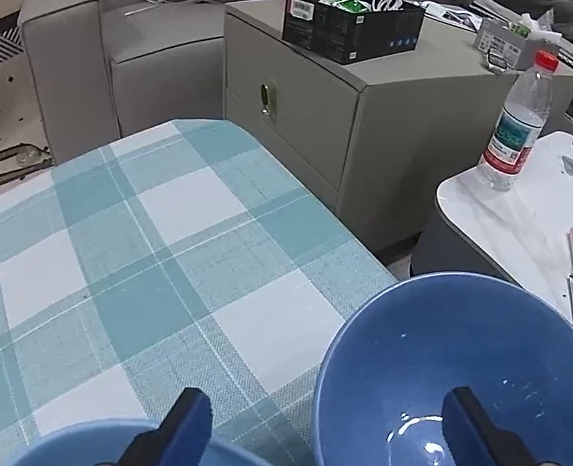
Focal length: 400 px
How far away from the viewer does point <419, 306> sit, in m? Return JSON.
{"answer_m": 0.202}
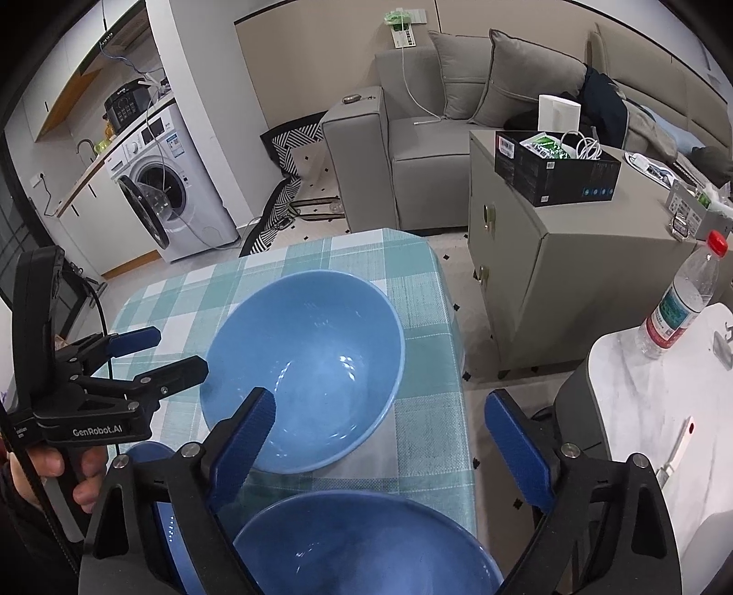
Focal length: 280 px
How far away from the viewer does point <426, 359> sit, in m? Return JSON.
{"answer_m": 0.270}
